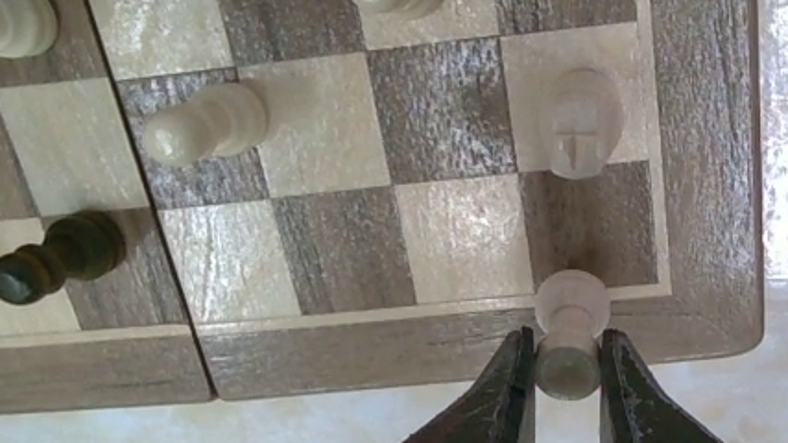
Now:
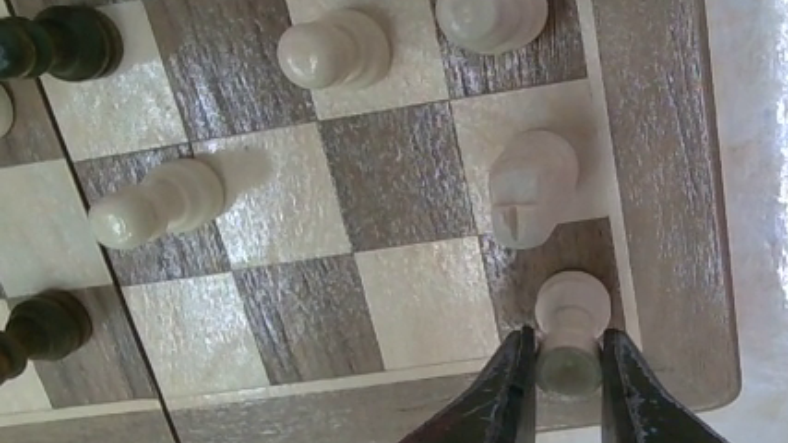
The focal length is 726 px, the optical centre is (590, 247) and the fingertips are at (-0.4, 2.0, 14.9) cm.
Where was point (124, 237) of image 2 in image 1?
[175, 154]
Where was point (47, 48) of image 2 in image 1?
out of view
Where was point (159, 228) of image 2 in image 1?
[208, 149]
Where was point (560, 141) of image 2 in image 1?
[608, 81]
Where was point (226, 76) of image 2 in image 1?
[276, 1]
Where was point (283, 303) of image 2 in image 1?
[319, 233]
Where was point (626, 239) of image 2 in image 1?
[663, 183]
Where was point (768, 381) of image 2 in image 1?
[784, 333]
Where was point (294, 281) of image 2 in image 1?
[331, 211]
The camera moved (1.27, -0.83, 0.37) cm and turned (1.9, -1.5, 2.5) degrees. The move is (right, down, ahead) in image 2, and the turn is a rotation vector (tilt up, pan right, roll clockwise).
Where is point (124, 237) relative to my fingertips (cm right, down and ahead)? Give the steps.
Same point in image 1: (175, 154)
Lens distortion: small
Corrected for the turn = (175, 154) rotated by (-1.9, 1.5, -2.5) degrees = (198, 197)
Disparity in x = 198 - 124 = 74 px
Pixels from centre = 198 - 590 = -392 px
Depth = (focal length · move right - pixels from centre · move ahead) / disparity = (726 · 1.27 - (-392) · 0.37) / 74 = (922.02 - (-145.04)) / 74 = 1067.06 / 74 = 14.4 cm
Right of the camera = (x - centre x) · depth / focal length = (124 - 590) · 14.4 / 726 = -9.2 cm
Down from the camera = (y - centre y) · depth / focal length = (237 - 247) · 14.4 / 726 = -0.2 cm
Offset = (right, down, depth) - fingertips = (-9.2, -0.2, 14.4) - (-0.4, 2.0, 14.9) = (-8.8, -2.2, -0.5) cm
Between the fingers? no
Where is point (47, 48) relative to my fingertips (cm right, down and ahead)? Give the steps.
Same point in image 1: out of view, so can't triangulate
Depth ≈ 13.5 cm
Right of the camera ≈ -10.3 cm
Down from the camera ≈ -3.8 cm
Offset = (right, down, depth) - fingertips = (-10.3, -3.8, 13.5) - (-0.4, 2.0, 14.9) = (-9.9, -5.8, -1.4) cm
Between the fingers? no
